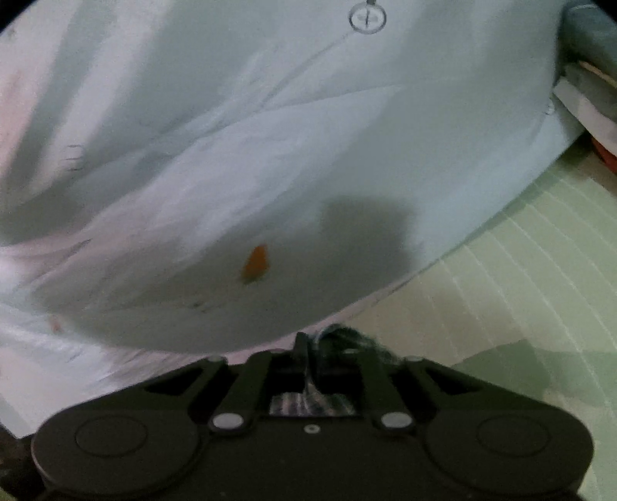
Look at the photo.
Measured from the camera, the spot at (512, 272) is 26.8 centimeters away.
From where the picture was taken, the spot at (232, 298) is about 36.2 centimeters away.
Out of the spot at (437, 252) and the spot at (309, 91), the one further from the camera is the spot at (437, 252).
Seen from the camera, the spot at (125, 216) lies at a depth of 24.7 centimeters.
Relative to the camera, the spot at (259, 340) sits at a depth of 42.8 centimeters.
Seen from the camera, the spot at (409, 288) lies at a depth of 34.4 centimeters.
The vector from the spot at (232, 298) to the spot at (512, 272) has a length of 34.4 centimeters.
